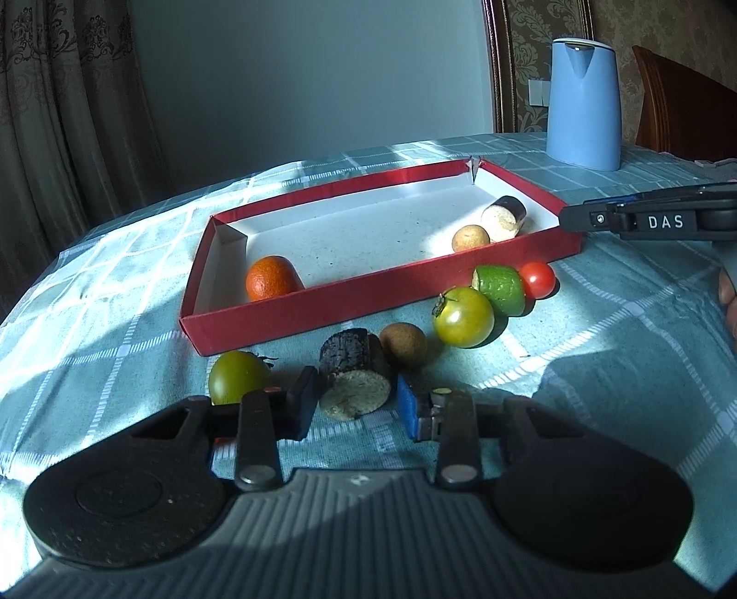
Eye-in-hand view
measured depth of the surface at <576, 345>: 17.2 cm.
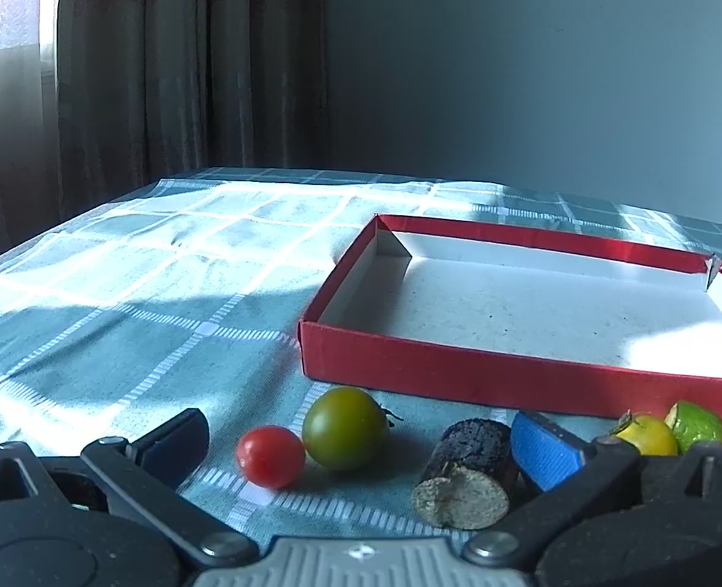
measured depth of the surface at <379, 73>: 122.0 cm.
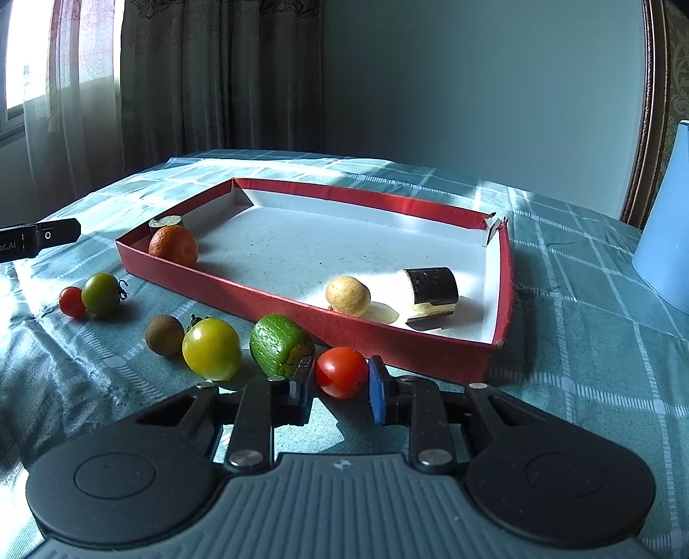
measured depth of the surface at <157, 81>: 75.5 cm.
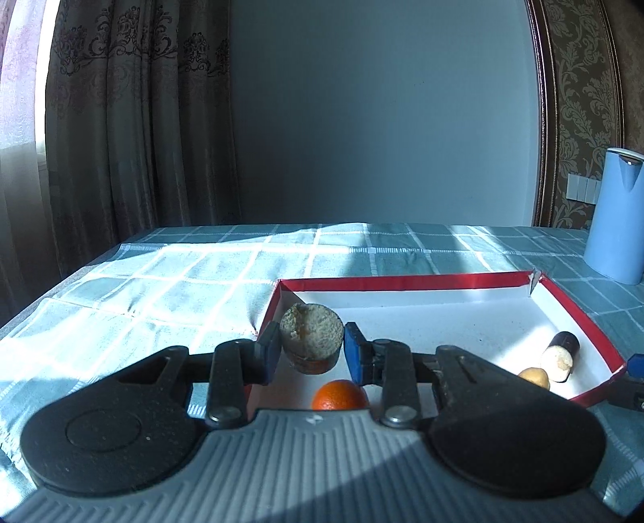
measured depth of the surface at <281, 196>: 126.1 cm.
